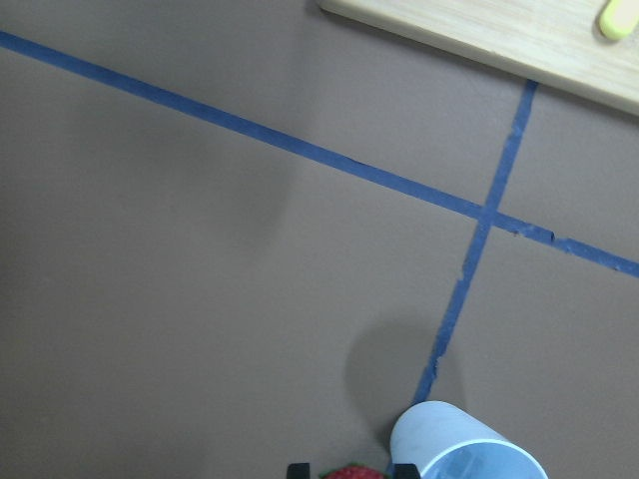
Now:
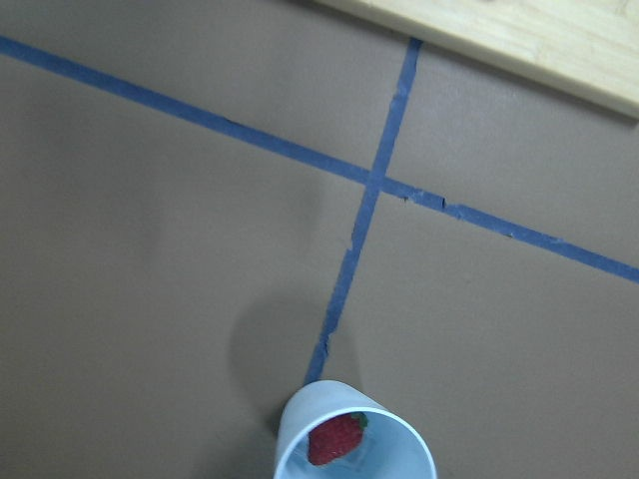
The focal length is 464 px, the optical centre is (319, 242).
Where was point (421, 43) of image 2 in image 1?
[537, 85]
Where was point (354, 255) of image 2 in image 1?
[465, 285]
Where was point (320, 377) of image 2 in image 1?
[429, 397]
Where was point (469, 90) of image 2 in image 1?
[582, 129]
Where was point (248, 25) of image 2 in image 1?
[374, 69]
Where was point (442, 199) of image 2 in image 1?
[551, 233]
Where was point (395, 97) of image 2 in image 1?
[510, 136]
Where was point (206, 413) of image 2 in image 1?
[324, 423]
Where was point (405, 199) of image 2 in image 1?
[516, 233]
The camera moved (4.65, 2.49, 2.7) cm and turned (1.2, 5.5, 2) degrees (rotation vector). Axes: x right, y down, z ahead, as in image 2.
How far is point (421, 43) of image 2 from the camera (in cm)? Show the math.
Same point in image 1: (537, 85)
Lens distortion: small
Without the rotation = (537, 85) rotated by (-1.2, -5.5, -2) degrees = (478, 95)
Parallax in x = 478 - 421 = 57 px
Pixels from centre = 478 - 319 = 159 px
Depth = (focal length * move right - pixels from centre * move ahead) / parallax = (464 * 4.65 - 159 * 2.7) / 57 = (2157.6 - 429.3) / 57 = 1728.3 / 57 = 30.3 cm
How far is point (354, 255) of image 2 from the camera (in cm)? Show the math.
Same point in image 1: (465, 285)
Lens distortion: small
Without the rotation = (465, 285) rotated by (-1.2, -5.5, -2) degrees = (419, 289)
Parallax in x = 419 - 354 = 65 px
Pixels from centre = 419 - 319 = 100 px
Depth = (focal length * move right - pixels from centre * move ahead) / parallax = (464 * 4.65 - 100 * 2.7) / 65 = (2157.6 - 270) / 65 = 1887.6 / 65 = 29.0 cm
